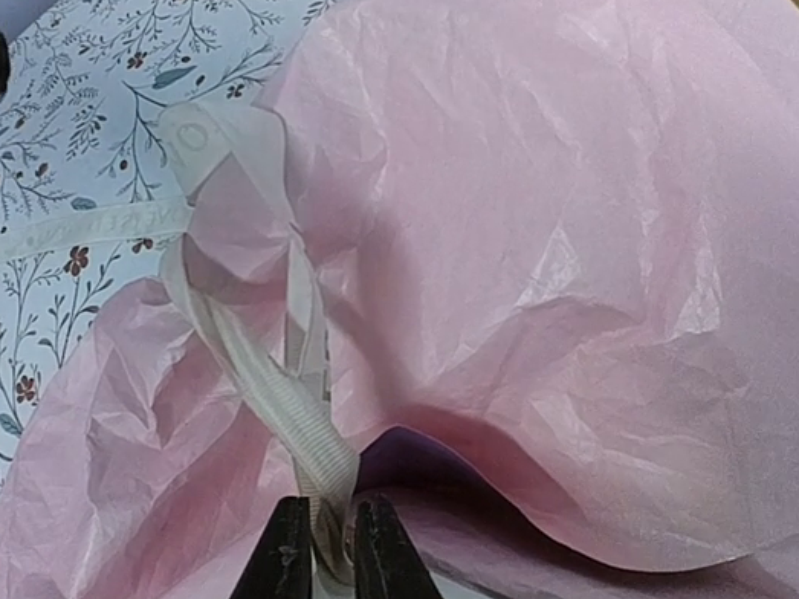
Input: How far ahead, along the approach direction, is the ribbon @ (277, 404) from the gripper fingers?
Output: 16 mm
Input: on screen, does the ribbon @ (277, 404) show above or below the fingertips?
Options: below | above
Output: above
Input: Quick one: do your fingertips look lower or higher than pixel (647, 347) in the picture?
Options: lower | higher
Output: lower
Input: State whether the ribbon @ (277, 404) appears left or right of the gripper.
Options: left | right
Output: left
